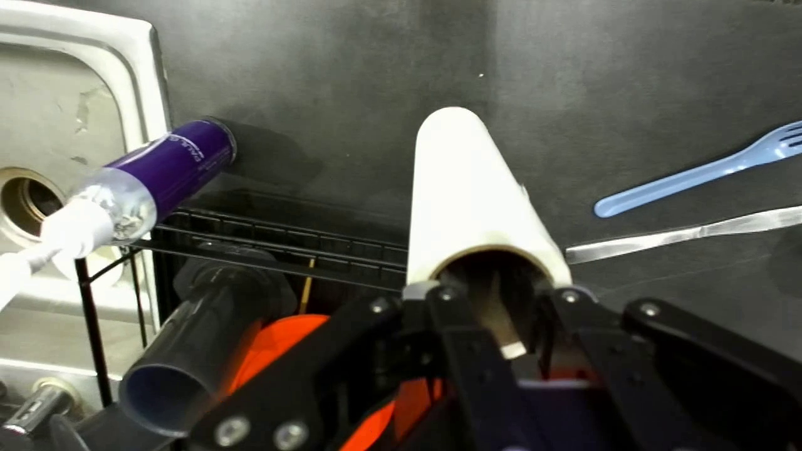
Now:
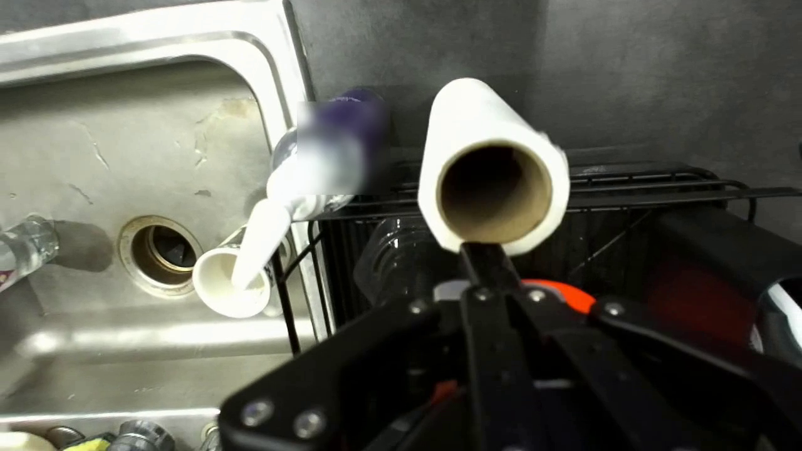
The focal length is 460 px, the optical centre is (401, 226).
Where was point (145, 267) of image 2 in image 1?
[14, 215]
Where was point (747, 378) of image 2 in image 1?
on the gripper
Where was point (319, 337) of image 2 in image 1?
[147, 324]
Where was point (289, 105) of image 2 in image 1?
[145, 116]
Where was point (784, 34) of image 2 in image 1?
[558, 162]
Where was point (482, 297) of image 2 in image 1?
on the gripper
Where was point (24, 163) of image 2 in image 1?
out of view
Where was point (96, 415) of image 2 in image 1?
out of view
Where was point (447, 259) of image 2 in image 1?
[251, 287]
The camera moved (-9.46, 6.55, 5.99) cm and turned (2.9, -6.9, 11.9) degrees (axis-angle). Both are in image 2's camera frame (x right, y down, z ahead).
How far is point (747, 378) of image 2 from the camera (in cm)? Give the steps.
In image 1: it moves with the camera, so can't triangulate
Depth by eye ~ 9.5 cm
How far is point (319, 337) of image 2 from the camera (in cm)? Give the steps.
In image 1: (147, 324)
Lens distortion: small
With the camera's turn undone = (147, 324) rotated by (-2.9, 6.9, -11.9) degrees = (238, 386)
Parallax in x = 238 - 319 = -81 px
Pixels from centre = 238 - 401 = -163 px
Depth = (focal length * move right - pixels from centre * move ahead) / parallax = (460 * (-9.46) - (-163) * 5.99) / (-81) = (-4351.6 - (-976.37)) / (-81) = -3375.23 / (-81) = 41.7 cm
